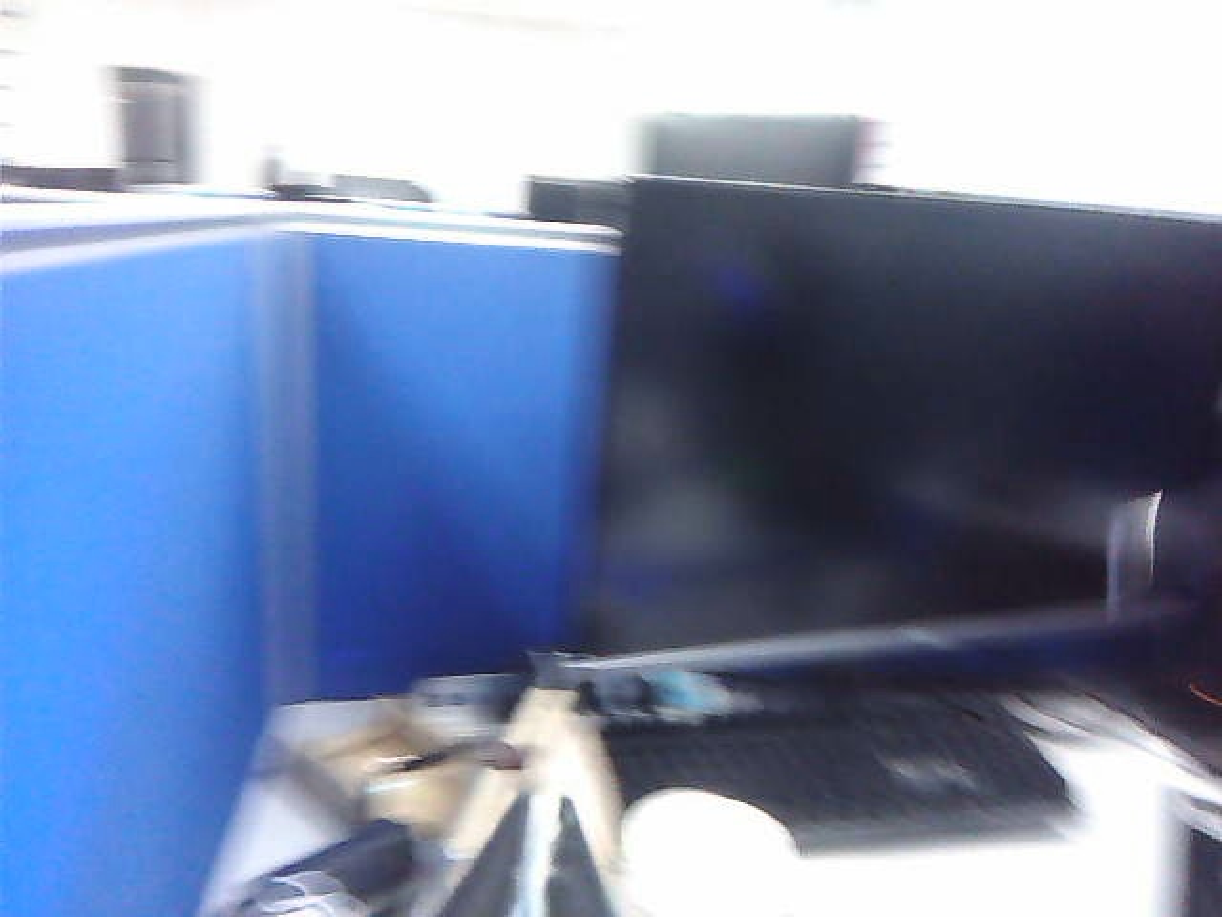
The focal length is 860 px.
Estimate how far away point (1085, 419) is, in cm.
74.0
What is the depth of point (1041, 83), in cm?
229.5
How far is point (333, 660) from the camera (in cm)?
82.0
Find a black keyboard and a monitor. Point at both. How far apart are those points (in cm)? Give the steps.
Black keyboard: pixel (854, 772), depth ≈ 71.6 cm
Monitor: pixel (892, 409), depth ≈ 67.5 cm
Offset in the image plane ≈ 29.7 cm
Depth offset = 71.6 − 67.5 = 4.1 cm
Distance = √(offset in the image plane² + depth offset²) = √(29.7² + 4.1²) = 30.0 cm
